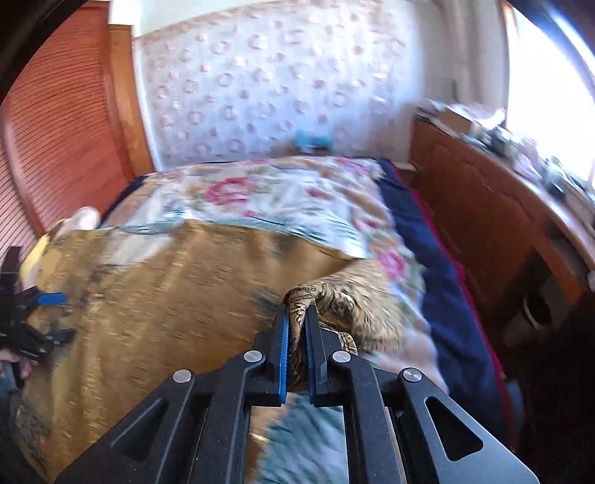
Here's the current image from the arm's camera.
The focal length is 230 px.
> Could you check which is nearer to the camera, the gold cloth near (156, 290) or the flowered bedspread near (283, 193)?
gold cloth
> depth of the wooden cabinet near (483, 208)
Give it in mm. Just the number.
938
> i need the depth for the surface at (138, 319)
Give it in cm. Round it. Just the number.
23
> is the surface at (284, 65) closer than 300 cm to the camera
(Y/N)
Y.
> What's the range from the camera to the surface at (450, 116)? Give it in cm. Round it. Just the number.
115
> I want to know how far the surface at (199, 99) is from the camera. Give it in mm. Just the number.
1531
